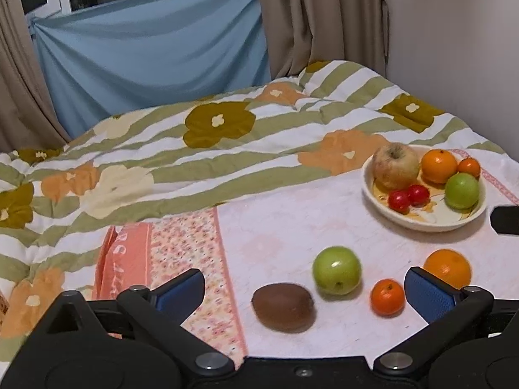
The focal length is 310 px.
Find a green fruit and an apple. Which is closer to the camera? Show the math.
Green fruit: at (461, 190), depth ≈ 40.2 cm
Apple: at (336, 267), depth ≈ 31.9 cm
Depths: 31.9 < 40.2
Answer: apple
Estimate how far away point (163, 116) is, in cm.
108.5
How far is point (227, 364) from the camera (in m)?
0.060
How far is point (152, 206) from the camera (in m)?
0.788
